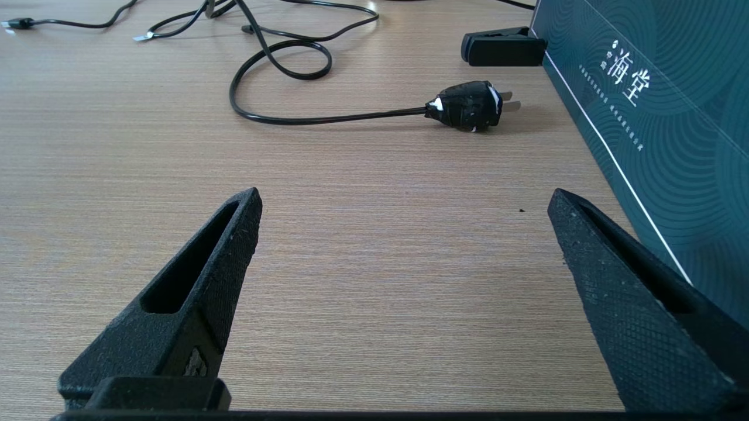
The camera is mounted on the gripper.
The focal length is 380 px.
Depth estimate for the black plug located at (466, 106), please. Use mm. approx. 223mm
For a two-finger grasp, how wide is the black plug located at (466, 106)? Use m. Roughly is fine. approx. 0.03m
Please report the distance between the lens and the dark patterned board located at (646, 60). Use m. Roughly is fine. approx. 0.17m
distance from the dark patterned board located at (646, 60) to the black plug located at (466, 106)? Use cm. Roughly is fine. approx. 9cm
